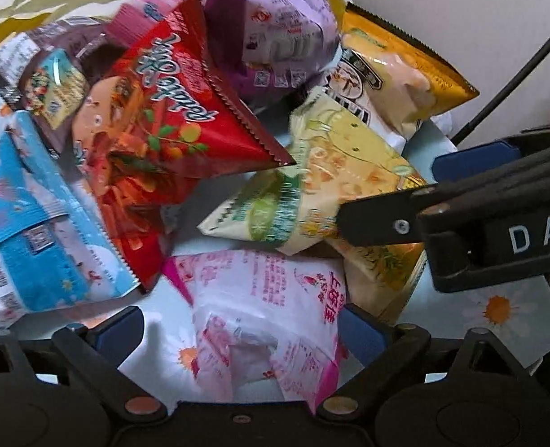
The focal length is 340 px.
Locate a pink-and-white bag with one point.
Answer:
(262, 317)

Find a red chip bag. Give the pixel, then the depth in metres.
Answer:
(168, 115), 0.119 metres

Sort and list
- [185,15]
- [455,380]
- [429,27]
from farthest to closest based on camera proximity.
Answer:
1. [429,27]
2. [185,15]
3. [455,380]

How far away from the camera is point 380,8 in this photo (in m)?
0.773

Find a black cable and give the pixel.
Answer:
(545, 49)

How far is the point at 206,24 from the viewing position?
146mm

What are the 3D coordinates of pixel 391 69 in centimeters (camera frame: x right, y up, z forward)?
(6.9, 8.9, 17.3)

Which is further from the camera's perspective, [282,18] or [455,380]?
[282,18]

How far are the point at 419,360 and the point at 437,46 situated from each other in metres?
0.848

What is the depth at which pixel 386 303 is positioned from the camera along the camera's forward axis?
14.2 centimetres

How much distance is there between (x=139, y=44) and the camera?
0.448 feet

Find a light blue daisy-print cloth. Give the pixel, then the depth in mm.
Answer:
(509, 313), 174 mm

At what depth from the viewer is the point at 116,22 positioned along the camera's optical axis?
15.5cm

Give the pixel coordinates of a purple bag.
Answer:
(275, 34)

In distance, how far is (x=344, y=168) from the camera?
146 millimetres

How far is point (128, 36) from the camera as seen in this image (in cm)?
16.3

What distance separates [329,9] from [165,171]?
0.162 metres

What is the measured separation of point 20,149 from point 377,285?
182 mm

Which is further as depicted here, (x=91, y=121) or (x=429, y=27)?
(x=429, y=27)

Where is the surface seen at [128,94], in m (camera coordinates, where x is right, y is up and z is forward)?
(-0.063, 0.058, 0.130)

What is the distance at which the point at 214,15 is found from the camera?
0.142 m

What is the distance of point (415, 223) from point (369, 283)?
0.163ft
